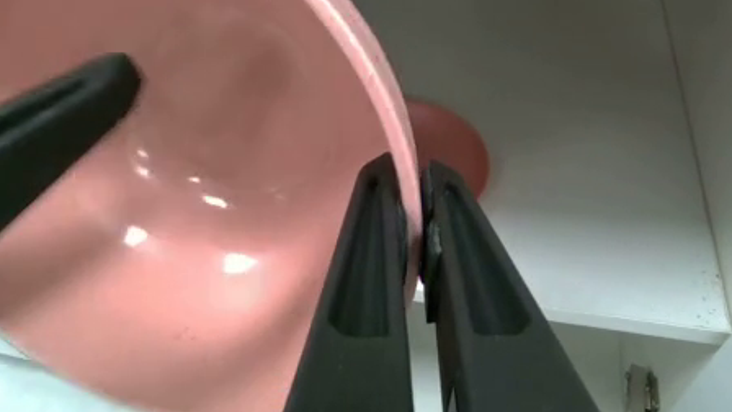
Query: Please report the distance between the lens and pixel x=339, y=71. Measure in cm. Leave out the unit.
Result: 15
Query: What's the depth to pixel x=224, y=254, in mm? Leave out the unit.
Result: 181
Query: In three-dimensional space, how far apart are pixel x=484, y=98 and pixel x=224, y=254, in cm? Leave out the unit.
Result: 35
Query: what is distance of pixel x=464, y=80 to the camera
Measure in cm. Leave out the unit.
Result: 49
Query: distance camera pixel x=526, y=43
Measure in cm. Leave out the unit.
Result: 51
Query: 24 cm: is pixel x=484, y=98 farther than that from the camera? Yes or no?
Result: yes
